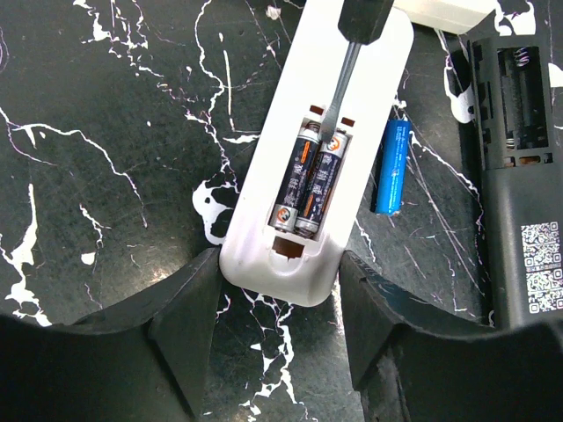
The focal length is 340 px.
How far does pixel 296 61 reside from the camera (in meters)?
0.137

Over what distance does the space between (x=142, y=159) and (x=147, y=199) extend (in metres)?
0.017

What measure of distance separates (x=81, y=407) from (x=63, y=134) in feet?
0.424

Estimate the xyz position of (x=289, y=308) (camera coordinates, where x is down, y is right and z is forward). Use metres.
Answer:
(0.043, 0.003, 0.157)

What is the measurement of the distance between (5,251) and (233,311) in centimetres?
9.9

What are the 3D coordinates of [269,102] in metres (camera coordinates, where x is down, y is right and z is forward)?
(-0.051, -0.006, 0.155)

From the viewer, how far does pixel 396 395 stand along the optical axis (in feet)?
0.240

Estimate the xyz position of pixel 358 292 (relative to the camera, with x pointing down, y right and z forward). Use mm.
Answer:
(25, 24, 108)

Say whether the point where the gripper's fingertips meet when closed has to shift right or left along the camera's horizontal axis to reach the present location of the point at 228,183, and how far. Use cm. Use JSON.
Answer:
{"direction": "left", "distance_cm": 2.2}

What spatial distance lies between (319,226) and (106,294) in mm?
97

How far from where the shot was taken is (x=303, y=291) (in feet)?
0.456

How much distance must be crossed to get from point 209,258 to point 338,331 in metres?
0.073

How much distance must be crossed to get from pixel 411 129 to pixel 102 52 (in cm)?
14.3

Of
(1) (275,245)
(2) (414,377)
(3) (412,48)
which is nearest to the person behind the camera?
(2) (414,377)

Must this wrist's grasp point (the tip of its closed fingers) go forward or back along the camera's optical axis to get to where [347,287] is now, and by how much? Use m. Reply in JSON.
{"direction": "back", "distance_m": 0.022}

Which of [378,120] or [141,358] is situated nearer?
[141,358]

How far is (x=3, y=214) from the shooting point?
14.3 centimetres

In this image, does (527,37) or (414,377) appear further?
(527,37)

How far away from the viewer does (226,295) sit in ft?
0.505

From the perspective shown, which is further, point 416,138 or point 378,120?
point 416,138

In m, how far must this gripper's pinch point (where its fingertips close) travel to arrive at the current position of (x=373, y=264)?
0.046

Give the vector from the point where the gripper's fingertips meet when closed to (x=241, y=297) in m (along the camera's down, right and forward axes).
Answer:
(0.018, -0.017, 0.005)

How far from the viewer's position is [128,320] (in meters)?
0.072

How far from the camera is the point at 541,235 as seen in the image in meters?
0.155

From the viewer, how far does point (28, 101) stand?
14.3 cm

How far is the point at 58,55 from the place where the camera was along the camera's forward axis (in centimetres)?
14.4

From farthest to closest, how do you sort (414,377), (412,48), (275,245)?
(412,48), (275,245), (414,377)
